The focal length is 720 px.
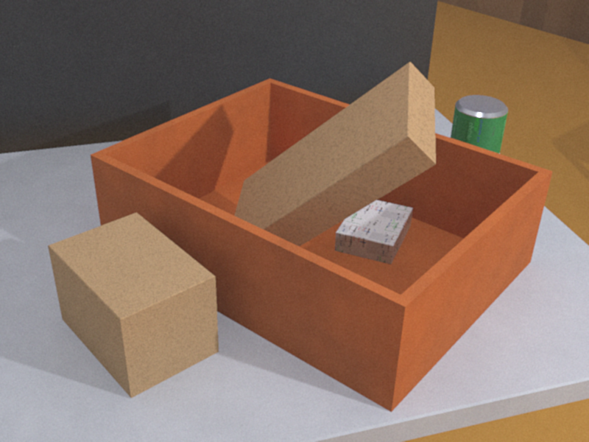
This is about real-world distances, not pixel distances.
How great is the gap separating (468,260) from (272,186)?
24.2 centimetres

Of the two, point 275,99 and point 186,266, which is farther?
point 275,99

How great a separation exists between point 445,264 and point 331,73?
63.0 centimetres

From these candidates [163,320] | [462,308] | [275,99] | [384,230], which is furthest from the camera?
[275,99]

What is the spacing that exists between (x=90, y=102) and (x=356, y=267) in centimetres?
52.5

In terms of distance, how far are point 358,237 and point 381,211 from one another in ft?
0.217

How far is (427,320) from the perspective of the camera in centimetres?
63.2

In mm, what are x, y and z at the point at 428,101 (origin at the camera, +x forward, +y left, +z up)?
(725, -135, 120)

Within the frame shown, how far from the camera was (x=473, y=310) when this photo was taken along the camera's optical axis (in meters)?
0.731

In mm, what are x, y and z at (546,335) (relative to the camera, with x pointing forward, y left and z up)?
(734, -256, -116)

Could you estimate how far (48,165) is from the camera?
1015 millimetres

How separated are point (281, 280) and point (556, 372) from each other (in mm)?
278

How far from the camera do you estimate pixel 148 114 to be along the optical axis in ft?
3.724

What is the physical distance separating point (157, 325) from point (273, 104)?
44.3 centimetres

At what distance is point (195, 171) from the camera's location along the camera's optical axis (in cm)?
91.7

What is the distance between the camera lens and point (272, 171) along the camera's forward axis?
2.721ft

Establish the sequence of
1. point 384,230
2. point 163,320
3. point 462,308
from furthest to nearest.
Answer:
point 384,230 → point 462,308 → point 163,320

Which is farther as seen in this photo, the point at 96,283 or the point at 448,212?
the point at 448,212

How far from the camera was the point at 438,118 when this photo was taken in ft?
3.856

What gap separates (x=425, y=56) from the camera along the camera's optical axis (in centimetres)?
122.3

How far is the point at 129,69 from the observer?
1.089 m

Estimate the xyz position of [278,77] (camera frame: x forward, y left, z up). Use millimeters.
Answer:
(1166, 26, 231)

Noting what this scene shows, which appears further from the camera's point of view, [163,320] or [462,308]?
[462,308]
